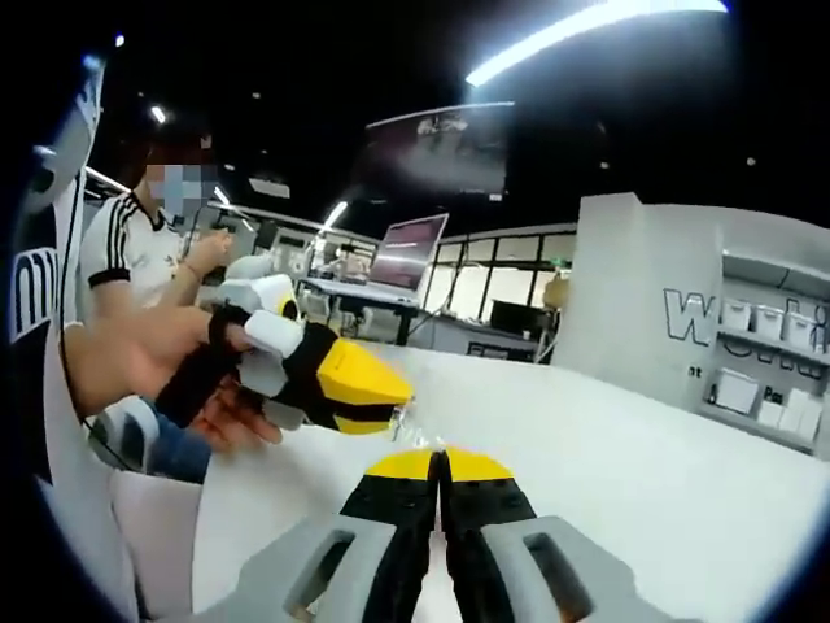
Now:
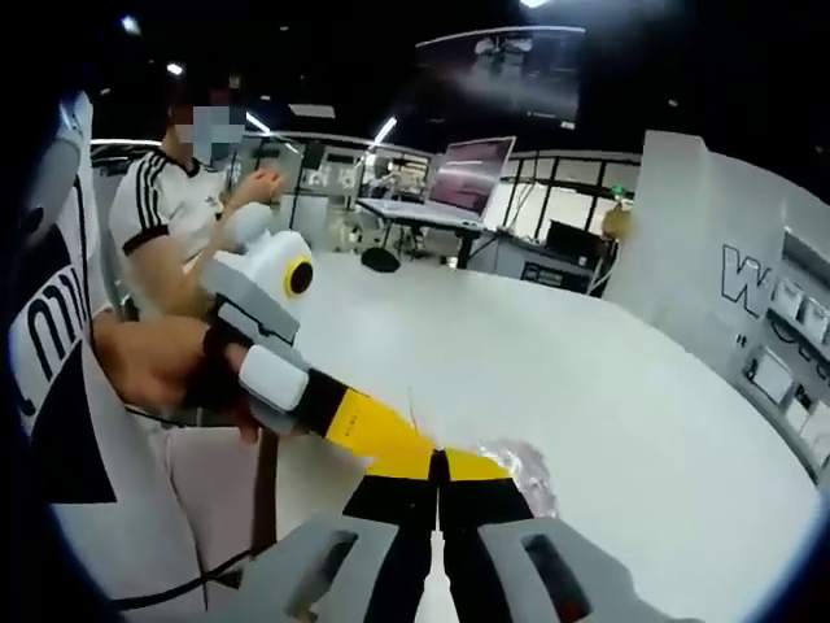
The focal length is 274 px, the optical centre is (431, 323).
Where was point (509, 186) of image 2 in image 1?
[450, 270]
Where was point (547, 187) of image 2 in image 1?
[489, 268]
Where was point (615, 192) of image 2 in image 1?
[555, 264]
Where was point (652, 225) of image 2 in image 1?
[593, 288]
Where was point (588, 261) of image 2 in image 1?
[532, 334]
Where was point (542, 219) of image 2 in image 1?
[485, 301]
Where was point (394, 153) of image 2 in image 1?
[343, 239]
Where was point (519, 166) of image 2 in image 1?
[461, 250]
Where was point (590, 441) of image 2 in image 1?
[533, 479]
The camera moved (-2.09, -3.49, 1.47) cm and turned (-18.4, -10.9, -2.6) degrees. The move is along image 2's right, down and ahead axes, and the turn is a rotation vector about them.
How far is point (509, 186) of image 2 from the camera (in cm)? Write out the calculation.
In image 1: (450, 270)
Lens distortion: too large to triangulate
Estimated depth ≈ 467.1 cm
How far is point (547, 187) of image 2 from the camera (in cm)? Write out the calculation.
In image 1: (489, 268)
Lens distortion: too large to triangulate
Estimated depth ≈ 393.3 cm
